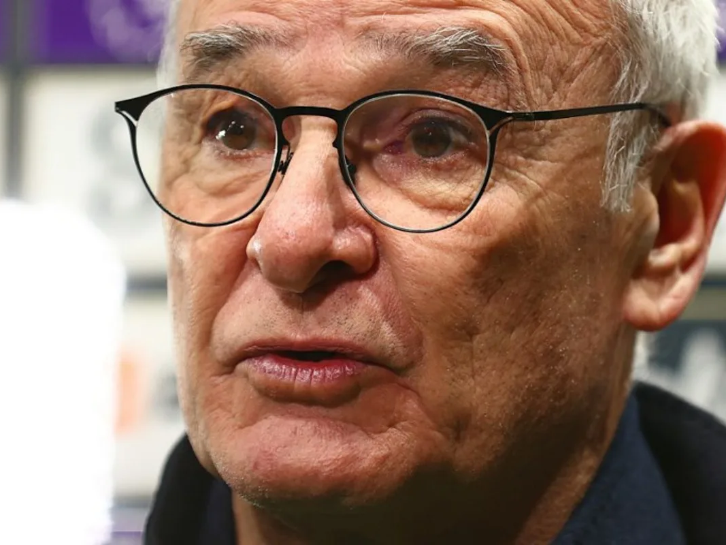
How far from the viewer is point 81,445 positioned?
2.39 metres

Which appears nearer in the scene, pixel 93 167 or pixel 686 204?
pixel 686 204

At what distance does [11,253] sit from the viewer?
99.7 inches

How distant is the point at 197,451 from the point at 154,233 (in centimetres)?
155

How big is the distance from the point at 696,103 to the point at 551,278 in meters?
0.38

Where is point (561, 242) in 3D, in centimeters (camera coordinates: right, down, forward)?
(22, -3, 106)

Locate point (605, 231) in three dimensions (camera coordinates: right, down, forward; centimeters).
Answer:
(27, -5, 110)

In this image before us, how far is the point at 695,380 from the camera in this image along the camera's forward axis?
7.78 feet

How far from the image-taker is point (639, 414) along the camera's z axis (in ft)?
4.73

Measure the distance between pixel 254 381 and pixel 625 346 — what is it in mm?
476

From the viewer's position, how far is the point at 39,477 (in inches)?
89.1

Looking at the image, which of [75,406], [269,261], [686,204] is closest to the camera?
[269,261]

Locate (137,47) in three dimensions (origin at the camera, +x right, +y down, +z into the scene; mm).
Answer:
(-599, -599, 2606)

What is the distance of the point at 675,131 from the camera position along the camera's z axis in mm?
1188

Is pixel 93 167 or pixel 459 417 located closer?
pixel 459 417

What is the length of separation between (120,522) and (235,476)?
5.19 ft

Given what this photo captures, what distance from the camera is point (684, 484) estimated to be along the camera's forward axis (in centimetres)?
133

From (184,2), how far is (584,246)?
22.2 inches

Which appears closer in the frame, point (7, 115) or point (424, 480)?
point (424, 480)

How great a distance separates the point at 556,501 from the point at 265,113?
1.84ft

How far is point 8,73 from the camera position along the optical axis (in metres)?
2.65

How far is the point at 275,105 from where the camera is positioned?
1039 millimetres

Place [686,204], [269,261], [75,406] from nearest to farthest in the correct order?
[269,261] < [686,204] < [75,406]
